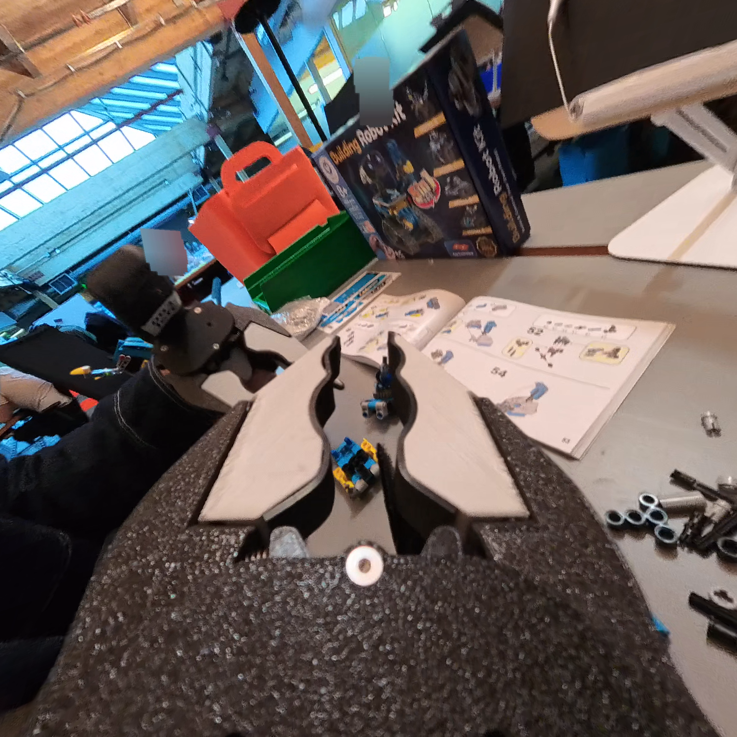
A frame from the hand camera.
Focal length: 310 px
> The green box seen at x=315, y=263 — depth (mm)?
About 625 millimetres from the camera.
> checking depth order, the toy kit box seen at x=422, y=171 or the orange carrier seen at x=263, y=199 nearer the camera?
The toy kit box.
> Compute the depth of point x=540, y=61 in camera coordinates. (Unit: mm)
258 millimetres or so.
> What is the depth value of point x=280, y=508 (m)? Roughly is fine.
The camera is 0.06 metres from point x=280, y=508.
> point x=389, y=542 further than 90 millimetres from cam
Yes
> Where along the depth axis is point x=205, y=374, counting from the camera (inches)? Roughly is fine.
Close to 10 inches.
